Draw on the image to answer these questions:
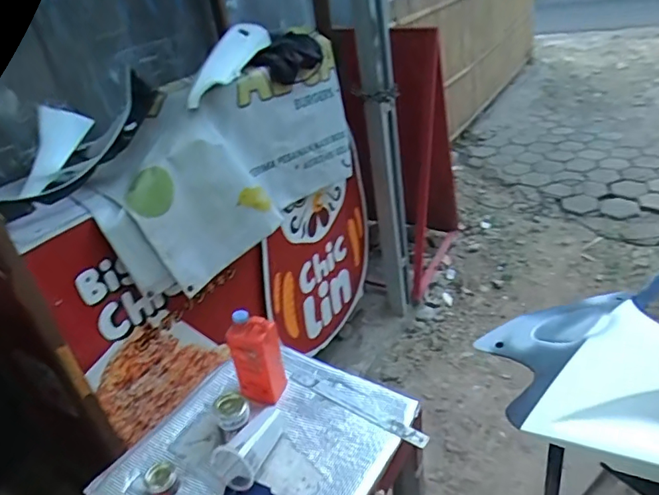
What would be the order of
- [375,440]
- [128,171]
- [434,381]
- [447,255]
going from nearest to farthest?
[375,440] → [128,171] → [434,381] → [447,255]

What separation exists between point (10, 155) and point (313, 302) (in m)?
1.031

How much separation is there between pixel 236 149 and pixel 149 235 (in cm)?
33.6

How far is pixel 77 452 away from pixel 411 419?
3.324ft

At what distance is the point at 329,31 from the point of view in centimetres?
160.3

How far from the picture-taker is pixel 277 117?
144.6 cm

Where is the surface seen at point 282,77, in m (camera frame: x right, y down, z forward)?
(-0.133, -0.476, 1.422)

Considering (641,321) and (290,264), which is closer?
(641,321)

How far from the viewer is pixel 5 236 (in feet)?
3.093

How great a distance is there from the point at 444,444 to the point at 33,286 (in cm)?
139.8

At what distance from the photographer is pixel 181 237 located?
1.202m

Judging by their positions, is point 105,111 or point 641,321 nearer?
point 641,321

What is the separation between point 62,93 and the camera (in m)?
1.441

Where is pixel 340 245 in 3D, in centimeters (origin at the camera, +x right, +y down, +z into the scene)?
(4.1, -0.6, 192.3)

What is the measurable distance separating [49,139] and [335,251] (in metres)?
0.996

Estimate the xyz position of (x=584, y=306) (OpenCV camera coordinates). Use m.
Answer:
(0.559, 0.129, 1.114)

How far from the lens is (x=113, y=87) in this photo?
155.0 cm

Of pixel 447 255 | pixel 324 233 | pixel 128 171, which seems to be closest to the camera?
pixel 128 171

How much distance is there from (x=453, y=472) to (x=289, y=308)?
77.2 centimetres

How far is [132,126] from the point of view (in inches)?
46.69

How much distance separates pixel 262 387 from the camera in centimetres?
108.5

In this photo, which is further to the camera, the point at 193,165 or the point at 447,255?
the point at 447,255

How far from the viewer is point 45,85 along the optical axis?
4.592 feet
